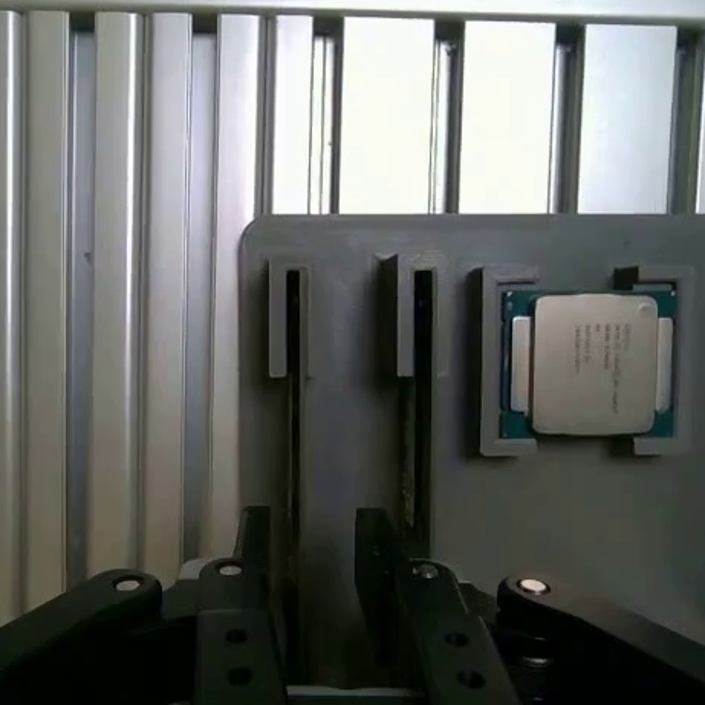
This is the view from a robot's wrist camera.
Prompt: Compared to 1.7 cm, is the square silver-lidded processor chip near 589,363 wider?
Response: yes

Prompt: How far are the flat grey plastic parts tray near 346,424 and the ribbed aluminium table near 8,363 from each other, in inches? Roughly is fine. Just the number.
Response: 5

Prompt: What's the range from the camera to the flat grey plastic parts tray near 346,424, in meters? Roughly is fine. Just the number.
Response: 0.20

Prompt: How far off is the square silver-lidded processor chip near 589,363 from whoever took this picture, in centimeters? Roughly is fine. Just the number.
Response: 18

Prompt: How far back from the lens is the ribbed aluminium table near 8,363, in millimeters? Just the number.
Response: 202

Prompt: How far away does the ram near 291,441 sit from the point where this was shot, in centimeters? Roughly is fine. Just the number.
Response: 19

